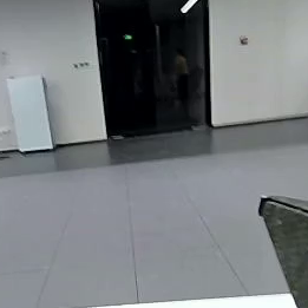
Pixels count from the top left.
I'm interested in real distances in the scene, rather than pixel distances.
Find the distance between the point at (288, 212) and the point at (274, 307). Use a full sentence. Measured point to point, the point at (288, 212) and the point at (274, 307) are 0.442 m apart.
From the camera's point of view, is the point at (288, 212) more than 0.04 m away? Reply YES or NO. YES
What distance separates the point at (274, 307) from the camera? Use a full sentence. The distance from the camera to the point at (274, 307) is 0.467 m.
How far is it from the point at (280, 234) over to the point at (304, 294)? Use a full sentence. distance from the point at (280, 234) to the point at (304, 294) is roughly 0.016 m
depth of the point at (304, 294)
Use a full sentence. From where the picture was taken, the point at (304, 294) is about 0.081 m away.
